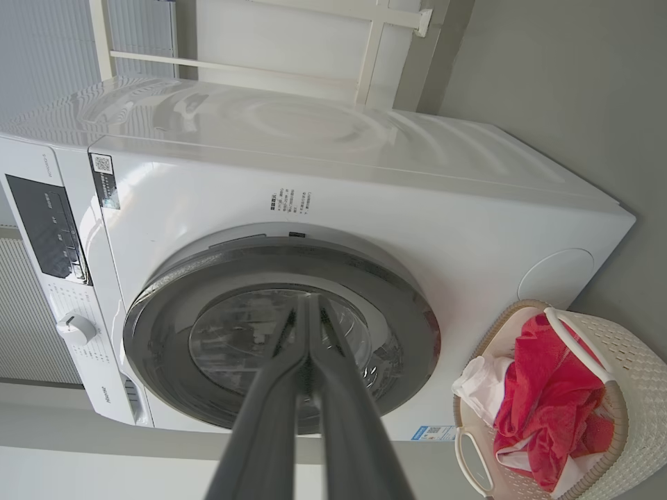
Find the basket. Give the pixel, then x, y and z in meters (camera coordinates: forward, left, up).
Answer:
(645,389), at (0.343, -0.306, -0.136)

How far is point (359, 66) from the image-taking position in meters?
1.24

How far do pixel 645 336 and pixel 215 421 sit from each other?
670mm

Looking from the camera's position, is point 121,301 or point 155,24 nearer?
point 121,301

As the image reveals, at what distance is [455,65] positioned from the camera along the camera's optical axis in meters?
1.09

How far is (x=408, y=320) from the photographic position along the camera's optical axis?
476mm

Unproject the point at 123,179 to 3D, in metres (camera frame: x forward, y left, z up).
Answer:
(0.382, 0.245, 0.083)

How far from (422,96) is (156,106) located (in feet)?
2.82

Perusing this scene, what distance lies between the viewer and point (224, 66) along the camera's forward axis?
1.17 meters

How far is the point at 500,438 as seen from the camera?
0.53 metres

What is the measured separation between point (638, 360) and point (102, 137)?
2.167ft

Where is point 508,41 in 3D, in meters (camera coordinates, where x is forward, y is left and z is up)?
(0.835, -0.391, 0.468)

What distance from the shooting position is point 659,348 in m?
0.44

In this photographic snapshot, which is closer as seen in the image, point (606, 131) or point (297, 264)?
point (297, 264)

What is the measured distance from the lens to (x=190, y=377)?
0.55 meters

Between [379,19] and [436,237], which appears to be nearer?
[436,237]

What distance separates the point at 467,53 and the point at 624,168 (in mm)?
656

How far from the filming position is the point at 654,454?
0.34 metres

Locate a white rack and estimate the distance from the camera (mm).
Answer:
(372, 52), 1190 mm
